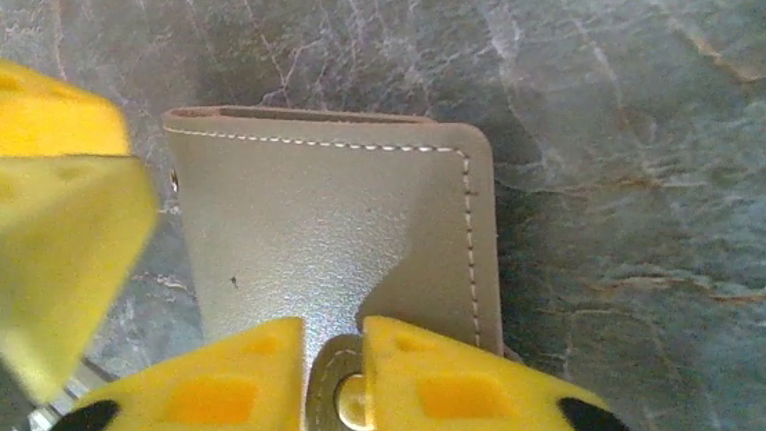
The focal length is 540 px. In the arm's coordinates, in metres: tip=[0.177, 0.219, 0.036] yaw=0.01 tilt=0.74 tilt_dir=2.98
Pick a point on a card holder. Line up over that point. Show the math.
Card holder: pixel (329, 210)
Spot straight below the gripper: (337, 339)
Offset right in the picture ≈ -0.007 m
Offset up in the picture ≈ 0.020 m
Picture right, in the arm's axes = (cos(yaw), sin(yaw)) = (cos(0.01), sin(0.01)) = (1.000, 0.010)
Picture up, in the arm's axes = (-sin(yaw), cos(yaw)) = (-0.010, 1.000)
Move = offset right × picture right + offset up × picture up = -0.007 × (1.000, 0.010) + 0.020 × (-0.010, 1.000) = (-0.007, 0.020) m
Target = tip + move = (0.177, 0.219) + (-0.007, 0.020) = (0.170, 0.239) m
Distance to move = √((-0.007)² + 0.020²) = 0.021 m
Lined up before moving (within 0.02 m)? 0.021 ≥ 0.02, so no
